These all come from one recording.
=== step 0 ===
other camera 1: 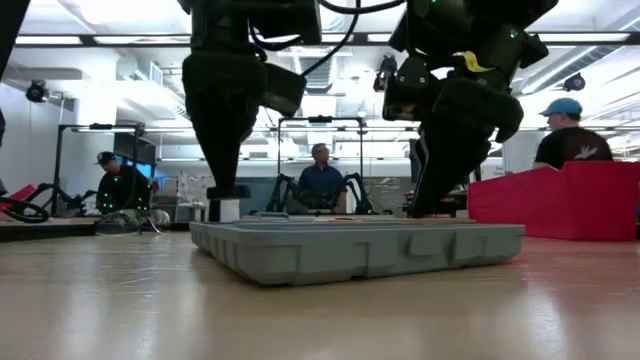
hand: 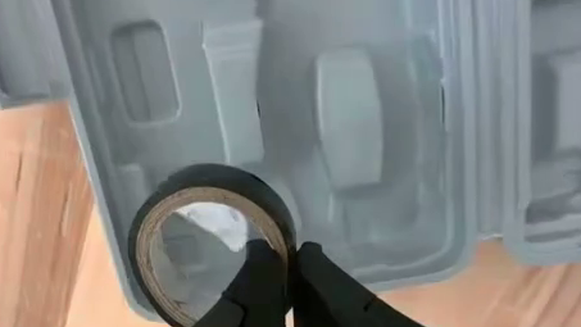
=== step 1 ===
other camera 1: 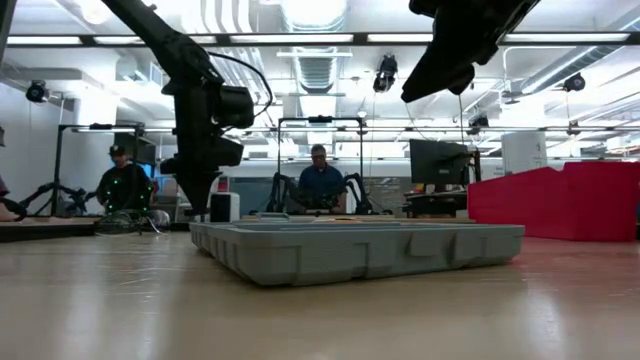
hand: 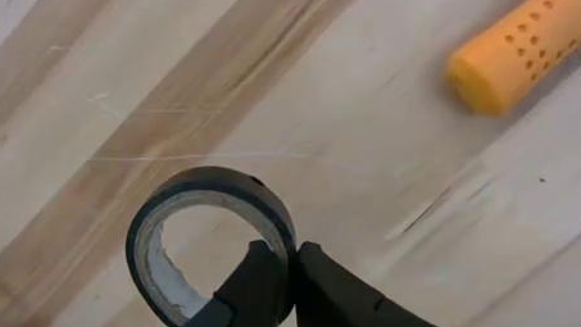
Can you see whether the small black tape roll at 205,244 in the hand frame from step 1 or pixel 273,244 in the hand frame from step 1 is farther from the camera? The small black tape roll at 205,244 in the hand frame from step 1 is further.
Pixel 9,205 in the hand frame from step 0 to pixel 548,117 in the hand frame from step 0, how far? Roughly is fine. I'd say 200 mm.
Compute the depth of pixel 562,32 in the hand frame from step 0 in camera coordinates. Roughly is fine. Looks like 145 mm.
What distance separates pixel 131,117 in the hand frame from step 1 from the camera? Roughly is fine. Estimated at 136 mm.
